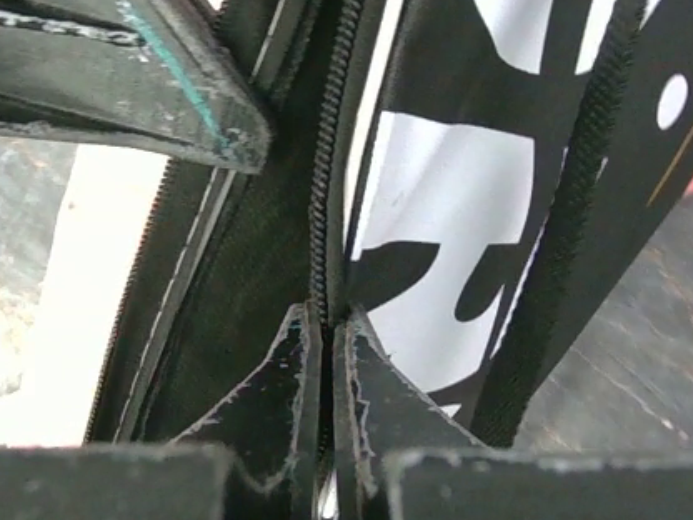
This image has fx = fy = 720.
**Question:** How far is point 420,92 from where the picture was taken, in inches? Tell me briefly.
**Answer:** Looking through the camera, point 420,92 is about 5.5 in away.

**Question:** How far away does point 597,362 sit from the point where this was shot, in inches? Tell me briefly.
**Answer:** The camera sees point 597,362 at a depth of 12.2 in.

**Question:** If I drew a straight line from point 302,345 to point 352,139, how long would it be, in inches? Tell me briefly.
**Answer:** The distance from point 302,345 to point 352,139 is 1.5 in.

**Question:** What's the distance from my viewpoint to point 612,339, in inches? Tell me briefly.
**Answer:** The camera sees point 612,339 at a depth of 12.1 in.

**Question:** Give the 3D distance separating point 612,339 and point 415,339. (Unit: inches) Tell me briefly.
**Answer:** The distance from point 612,339 to point 415,339 is 6.6 in.

